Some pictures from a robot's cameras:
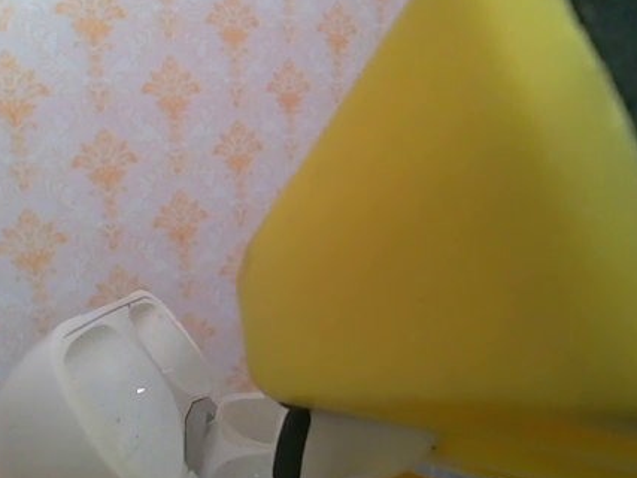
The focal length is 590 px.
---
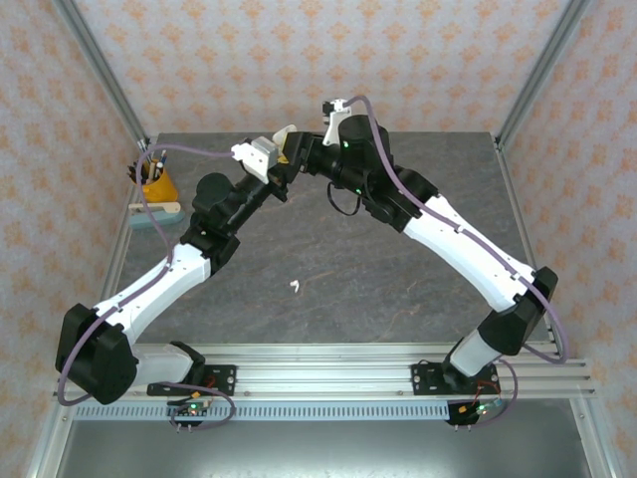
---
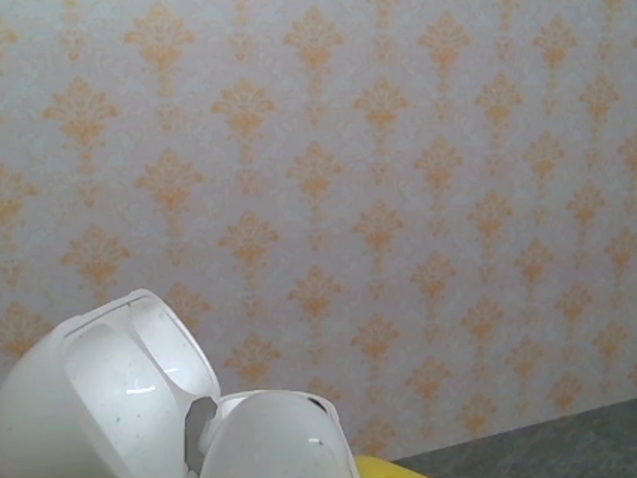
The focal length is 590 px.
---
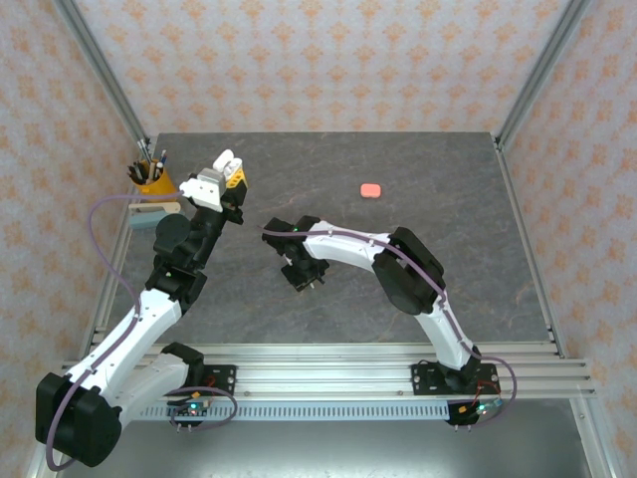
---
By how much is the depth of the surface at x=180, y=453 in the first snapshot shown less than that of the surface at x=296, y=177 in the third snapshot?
51cm
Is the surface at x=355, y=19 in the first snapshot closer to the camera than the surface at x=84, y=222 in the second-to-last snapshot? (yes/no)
No
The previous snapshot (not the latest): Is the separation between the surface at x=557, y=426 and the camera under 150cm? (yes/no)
Yes
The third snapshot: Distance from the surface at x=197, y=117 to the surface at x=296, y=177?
About 11cm
